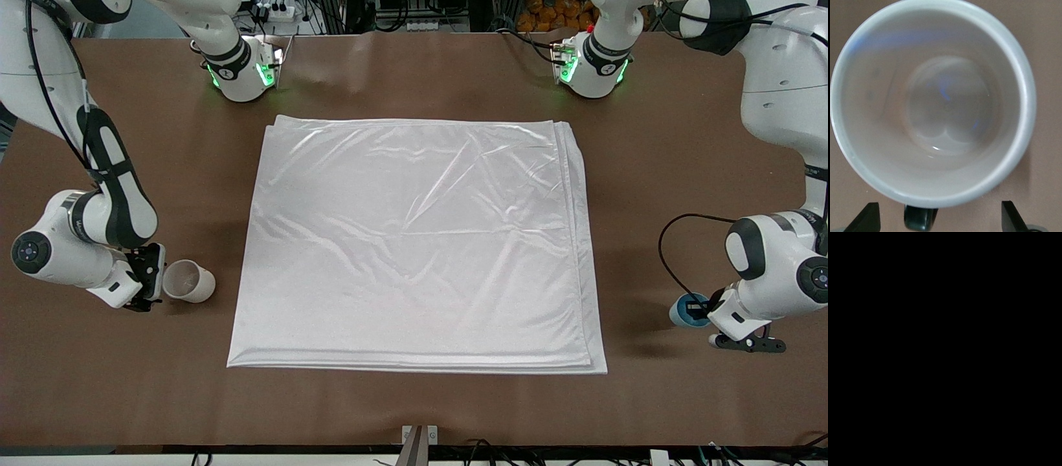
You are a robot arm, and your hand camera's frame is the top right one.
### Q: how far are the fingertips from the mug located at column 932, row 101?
9 centimetres.

